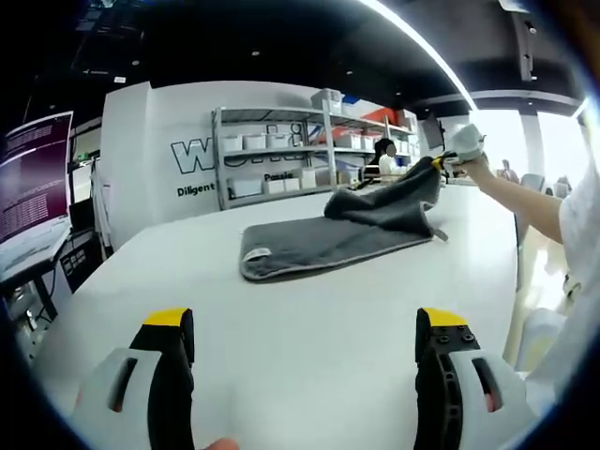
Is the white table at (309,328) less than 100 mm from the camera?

nope

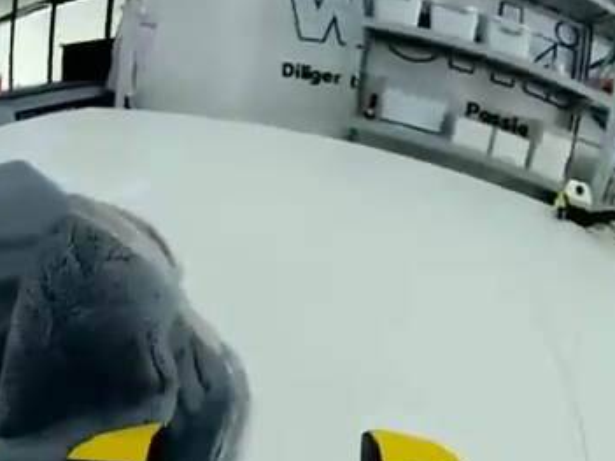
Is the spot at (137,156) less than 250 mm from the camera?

nope

